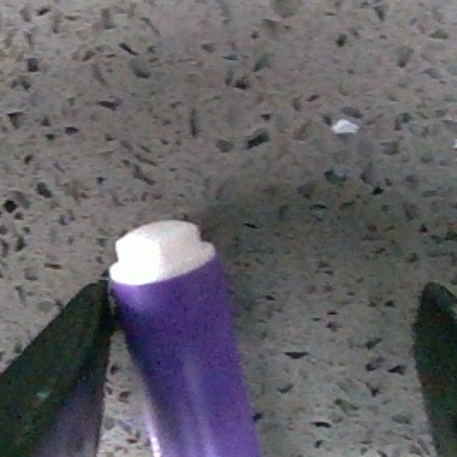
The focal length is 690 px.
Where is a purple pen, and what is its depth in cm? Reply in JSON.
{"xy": [169, 284], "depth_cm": 9.0}
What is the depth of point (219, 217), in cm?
10.5
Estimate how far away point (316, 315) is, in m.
0.106
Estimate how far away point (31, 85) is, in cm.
10.6
